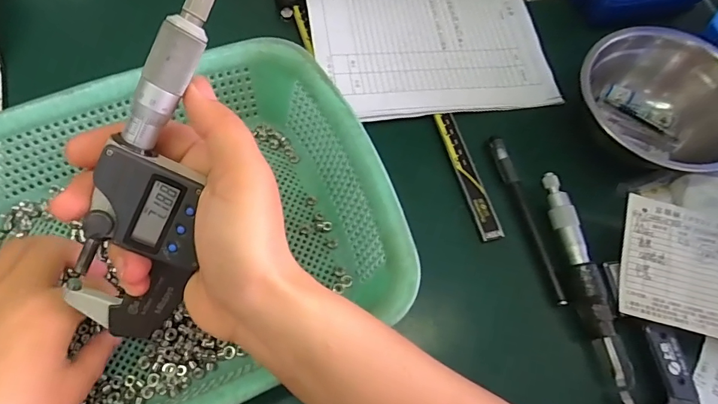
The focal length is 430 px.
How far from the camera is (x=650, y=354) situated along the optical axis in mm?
312

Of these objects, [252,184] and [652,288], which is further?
[652,288]

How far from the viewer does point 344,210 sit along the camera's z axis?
32.3 cm

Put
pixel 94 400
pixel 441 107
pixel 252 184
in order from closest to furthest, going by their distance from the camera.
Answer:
pixel 252 184 < pixel 94 400 < pixel 441 107

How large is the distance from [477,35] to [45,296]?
1.302 feet

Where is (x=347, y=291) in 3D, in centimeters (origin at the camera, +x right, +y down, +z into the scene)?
(-1.0, 6.5, 30.7)

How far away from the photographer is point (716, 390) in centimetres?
31.7

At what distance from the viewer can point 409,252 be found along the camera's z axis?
0.25m

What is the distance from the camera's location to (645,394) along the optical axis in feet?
1.00

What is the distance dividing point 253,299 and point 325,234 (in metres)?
0.15

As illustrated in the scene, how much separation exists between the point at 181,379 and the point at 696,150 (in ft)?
1.37

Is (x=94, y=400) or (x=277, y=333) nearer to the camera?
(x=277, y=333)

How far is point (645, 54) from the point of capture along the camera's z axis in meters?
0.36

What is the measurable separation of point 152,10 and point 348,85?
1.037 feet

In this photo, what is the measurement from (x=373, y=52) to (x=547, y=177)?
178mm

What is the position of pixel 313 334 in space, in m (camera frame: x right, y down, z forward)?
(-0.020, 0.056, 0.176)

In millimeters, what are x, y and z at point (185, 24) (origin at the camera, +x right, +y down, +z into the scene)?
(-69, -69, 165)

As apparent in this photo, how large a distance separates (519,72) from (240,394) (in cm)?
35.2

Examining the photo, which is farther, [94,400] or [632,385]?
[632,385]

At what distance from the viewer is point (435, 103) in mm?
378

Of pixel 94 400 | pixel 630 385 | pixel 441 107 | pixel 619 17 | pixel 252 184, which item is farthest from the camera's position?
pixel 619 17

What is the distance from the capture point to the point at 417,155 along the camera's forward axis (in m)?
0.37

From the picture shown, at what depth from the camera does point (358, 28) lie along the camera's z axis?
39.5cm
